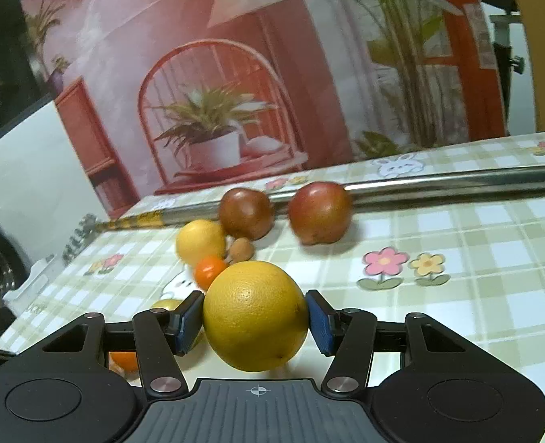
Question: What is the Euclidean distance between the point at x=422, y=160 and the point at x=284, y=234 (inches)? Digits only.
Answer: 9.5

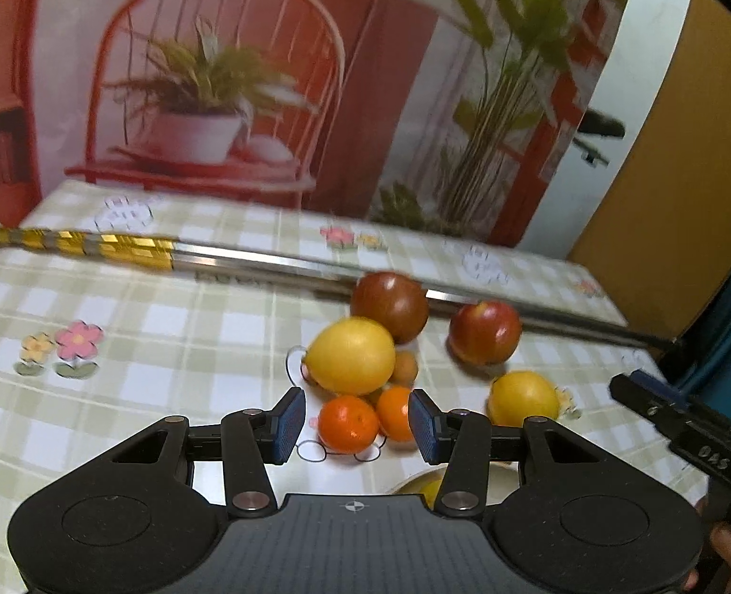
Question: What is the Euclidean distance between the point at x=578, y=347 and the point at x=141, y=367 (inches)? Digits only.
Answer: 17.8

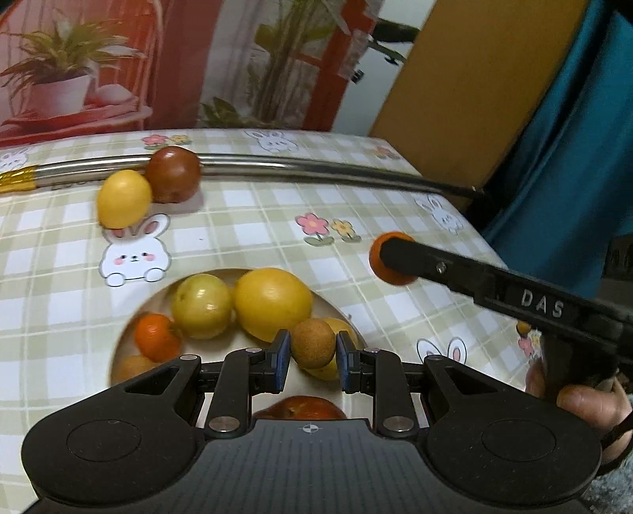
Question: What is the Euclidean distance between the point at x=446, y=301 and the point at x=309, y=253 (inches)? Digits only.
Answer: 6.7

